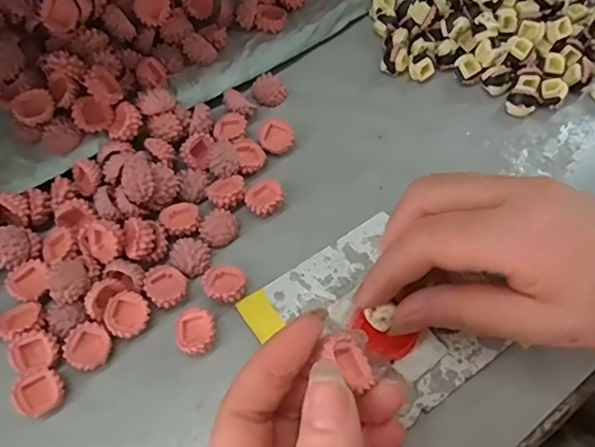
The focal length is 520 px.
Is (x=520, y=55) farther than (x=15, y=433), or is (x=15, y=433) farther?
(x=520, y=55)

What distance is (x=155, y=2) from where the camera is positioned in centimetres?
29.0

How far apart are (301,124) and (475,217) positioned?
0.135 metres

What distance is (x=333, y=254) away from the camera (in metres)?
0.264

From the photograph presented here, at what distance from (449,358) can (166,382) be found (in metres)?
0.130

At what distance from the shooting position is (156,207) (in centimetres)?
26.7

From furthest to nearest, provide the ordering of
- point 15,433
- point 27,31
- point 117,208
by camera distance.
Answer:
point 27,31
point 117,208
point 15,433

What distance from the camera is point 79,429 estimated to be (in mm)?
225

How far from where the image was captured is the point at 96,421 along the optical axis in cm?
22.7

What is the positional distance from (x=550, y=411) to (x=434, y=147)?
149 mm

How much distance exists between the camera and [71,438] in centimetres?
22.3

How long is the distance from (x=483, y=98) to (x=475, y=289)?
0.490 ft

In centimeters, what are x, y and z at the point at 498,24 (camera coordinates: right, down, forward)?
(12.1, -12.0, 31.2)

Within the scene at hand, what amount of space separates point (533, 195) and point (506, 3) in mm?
180

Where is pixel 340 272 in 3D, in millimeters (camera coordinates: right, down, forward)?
(22, 25, 259)

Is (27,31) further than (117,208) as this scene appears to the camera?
Yes

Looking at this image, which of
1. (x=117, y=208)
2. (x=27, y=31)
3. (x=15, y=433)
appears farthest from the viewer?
(x=27, y=31)

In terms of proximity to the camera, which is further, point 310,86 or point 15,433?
point 310,86

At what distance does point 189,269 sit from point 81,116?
0.099 metres

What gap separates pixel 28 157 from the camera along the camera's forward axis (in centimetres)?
27.4

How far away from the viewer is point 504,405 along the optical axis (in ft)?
0.764

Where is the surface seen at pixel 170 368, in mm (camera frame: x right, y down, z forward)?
(-58, 67, 238)

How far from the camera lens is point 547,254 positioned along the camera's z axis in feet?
0.605
